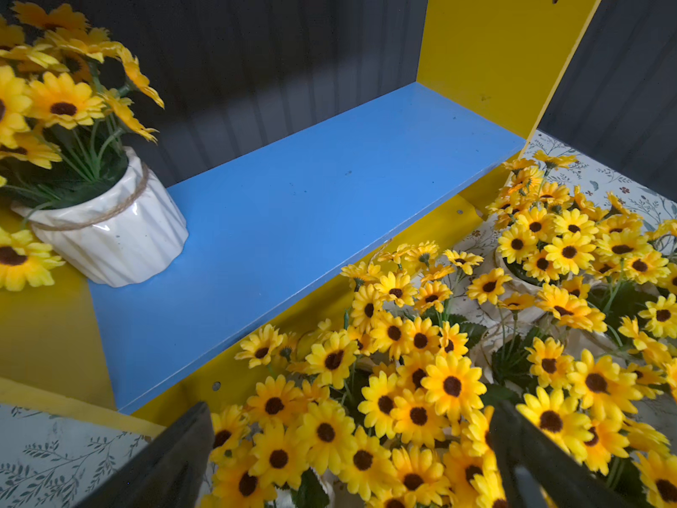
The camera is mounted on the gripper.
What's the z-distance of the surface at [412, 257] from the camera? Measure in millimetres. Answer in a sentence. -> The distance from the camera to the surface at [412, 257] is 303 millimetres.
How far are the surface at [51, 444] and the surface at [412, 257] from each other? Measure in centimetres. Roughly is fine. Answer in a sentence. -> A straight line from the surface at [51, 444] to the surface at [412, 257] would be 43 centimetres long.
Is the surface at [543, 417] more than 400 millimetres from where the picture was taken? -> no
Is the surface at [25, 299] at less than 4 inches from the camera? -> no
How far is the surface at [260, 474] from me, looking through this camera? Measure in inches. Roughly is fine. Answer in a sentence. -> Along the camera's viewing axis, the surface at [260, 474] is 6 inches out.
